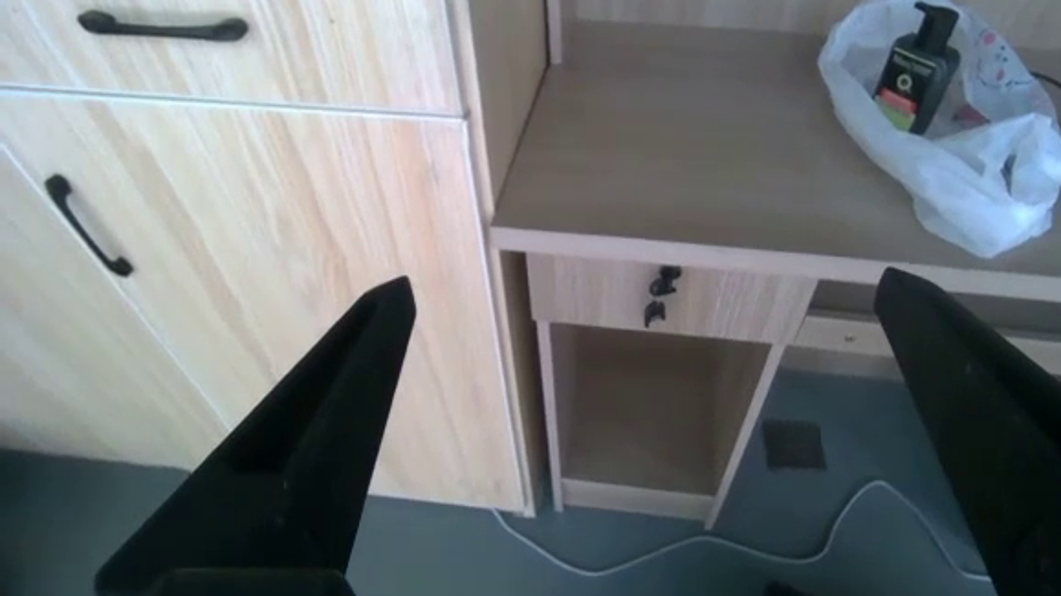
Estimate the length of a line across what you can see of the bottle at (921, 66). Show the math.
Physical span ≈ 6.4 cm
Edges: (891, 51), (949, 80)
Span in the image = √((949 − 891)² + (80 − 51)²) = 65 px
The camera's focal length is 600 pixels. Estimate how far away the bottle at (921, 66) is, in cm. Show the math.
Depth = focal length × physical span / span in the image = 600 × 6.4 / 65 = 59.1 cm
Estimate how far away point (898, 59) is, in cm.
61.6
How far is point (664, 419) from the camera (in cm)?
106.6
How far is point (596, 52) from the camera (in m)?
0.773
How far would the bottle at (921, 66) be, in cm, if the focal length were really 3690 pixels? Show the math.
Depth = focal length × physical span / span in the image = 3690 × 6.4 / 65 = 363.3 cm
